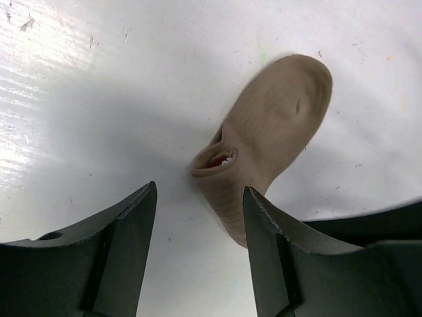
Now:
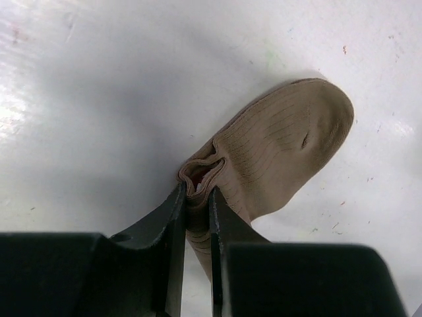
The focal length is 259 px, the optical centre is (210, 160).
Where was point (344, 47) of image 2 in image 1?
[319, 51]
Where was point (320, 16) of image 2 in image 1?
[298, 29]
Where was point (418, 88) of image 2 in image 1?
[384, 86]
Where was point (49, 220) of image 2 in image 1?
[101, 185]
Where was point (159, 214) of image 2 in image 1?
on the gripper
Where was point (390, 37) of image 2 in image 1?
[353, 44]
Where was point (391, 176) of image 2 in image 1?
[377, 163]
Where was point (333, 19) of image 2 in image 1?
[308, 31]
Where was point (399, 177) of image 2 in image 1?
[383, 165]
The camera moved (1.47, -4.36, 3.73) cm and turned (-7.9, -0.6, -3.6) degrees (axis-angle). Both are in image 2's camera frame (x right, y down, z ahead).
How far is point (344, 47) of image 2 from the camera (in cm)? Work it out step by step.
Match in image 1: (319, 51)
Lens distortion: small
With the camera's turn undone = (319, 51) rotated by (7.9, 0.6, 3.6) degrees = (338, 13)
Parallax in y = 13 - 47 = -34 px
Pixels from centre = 13 - 160 = -147 px
Depth = (focal length * move down - pixels from centre * move ahead) / parallax = (259 * (-4.36) - (-147) * 3.73) / (-34) = (-1129.24 - (-548.31)) / (-34) = -580.93 / (-34) = 17.1 cm
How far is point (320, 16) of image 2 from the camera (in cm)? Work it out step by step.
Match in image 1: (298, 29)
Lens distortion: small
With the camera's turn undone = (298, 29) rotated by (7.9, 0.6, 3.6) degrees = (319, -14)
Parallax in y = -14 - 16 = -30 px
Pixels from centre = -14 - 160 = -174 px
Depth = (focal length * move down - pixels from centre * move ahead) / parallax = (259 * (-4.36) - (-174) * 3.73) / (-30) = (-1129.24 - (-649.02)) / (-30) = -480.22 / (-30) = 16.0 cm
